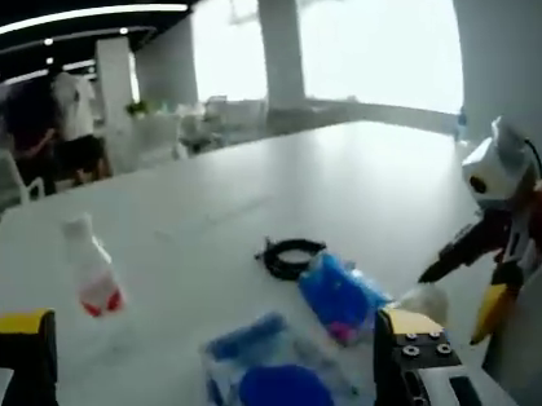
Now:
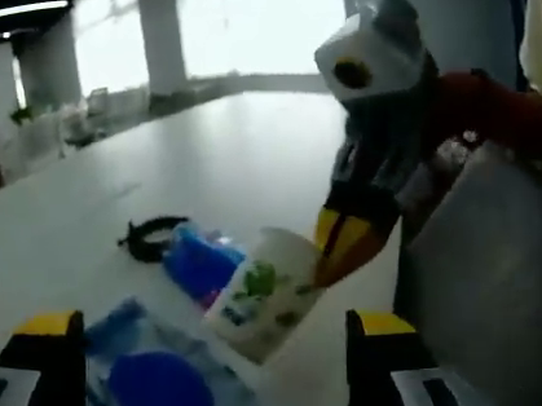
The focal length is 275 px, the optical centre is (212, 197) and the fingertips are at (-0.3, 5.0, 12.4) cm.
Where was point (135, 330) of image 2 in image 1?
[275, 342]
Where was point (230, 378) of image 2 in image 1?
[353, 397]
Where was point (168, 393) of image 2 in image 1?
[296, 404]
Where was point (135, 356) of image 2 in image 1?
[271, 366]
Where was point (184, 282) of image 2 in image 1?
[318, 304]
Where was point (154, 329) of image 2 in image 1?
[293, 344]
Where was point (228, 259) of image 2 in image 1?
[365, 291]
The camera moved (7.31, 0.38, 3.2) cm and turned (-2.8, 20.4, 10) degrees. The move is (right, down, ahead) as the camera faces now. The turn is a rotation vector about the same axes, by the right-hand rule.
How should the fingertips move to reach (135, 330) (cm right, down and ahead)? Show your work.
Match in image 1: (275, 342)
Lens distortion: too large to triangulate
Estimated depth ~ 24.9 cm
Right of the camera ~ -7.9 cm
Down from the camera ~ 13.6 cm
From the fingertips = (right, down, depth) - fingertips = (-7.9, 13.6, 24.9) - (-0.3, 5.0, 12.4) = (-7.6, 8.6, 12.5) cm
Is that point where the fingertips would close? no
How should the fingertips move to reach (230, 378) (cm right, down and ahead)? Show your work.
Match in image 1: (353, 397)
Lens distortion: too large to triangulate
Estimated depth ~ 20.0 cm
Right of the camera ~ 1.6 cm
Down from the camera ~ 15.6 cm
From the fingertips = (right, down, depth) - fingertips = (1.6, 15.6, 20.0) - (-0.3, 5.0, 12.4) = (1.9, 10.6, 7.6) cm
Is that point where the fingertips would close? no
